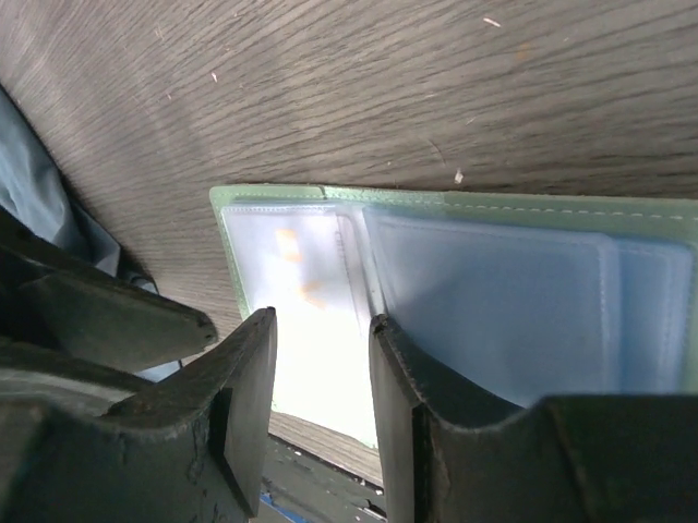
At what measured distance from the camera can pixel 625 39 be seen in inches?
3.18

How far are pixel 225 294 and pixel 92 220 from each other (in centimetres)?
14.1

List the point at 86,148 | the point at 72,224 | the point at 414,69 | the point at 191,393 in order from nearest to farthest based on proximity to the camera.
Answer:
the point at 191,393, the point at 414,69, the point at 86,148, the point at 72,224

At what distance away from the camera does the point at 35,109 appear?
11.57 inches

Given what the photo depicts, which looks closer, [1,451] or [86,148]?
[1,451]

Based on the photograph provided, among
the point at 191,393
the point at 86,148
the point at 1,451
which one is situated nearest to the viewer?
the point at 1,451

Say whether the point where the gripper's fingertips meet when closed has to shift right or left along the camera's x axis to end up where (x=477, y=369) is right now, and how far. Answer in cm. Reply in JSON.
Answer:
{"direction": "right", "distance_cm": 4.2}

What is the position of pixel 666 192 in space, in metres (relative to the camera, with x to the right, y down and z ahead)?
(0.057, -0.012, 0.086)

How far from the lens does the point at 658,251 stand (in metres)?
0.088

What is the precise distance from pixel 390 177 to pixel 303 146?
3.3 cm

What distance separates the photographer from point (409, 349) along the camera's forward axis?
0.109m

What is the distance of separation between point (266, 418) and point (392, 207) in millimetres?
66

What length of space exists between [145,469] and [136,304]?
0.437ft

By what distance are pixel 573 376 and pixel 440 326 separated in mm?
34

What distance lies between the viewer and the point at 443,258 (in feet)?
0.392

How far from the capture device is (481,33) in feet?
0.314

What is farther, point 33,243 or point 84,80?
point 84,80

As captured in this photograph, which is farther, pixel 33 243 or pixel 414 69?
pixel 33 243

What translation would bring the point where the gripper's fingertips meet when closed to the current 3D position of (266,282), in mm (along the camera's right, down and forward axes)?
(-22, -12, 27)

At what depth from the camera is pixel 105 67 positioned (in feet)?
0.682

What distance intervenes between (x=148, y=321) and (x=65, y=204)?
0.569ft

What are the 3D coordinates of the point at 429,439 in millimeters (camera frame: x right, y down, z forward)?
(11, 24, 63)

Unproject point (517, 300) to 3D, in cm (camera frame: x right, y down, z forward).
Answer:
(3.9, 0.9, 11.0)

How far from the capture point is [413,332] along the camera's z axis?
13.6 cm

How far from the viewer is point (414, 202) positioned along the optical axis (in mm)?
123

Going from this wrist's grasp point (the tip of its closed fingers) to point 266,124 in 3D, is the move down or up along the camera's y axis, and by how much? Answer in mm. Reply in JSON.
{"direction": "up", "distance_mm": 64}

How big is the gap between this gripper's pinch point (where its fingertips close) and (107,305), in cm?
8.3
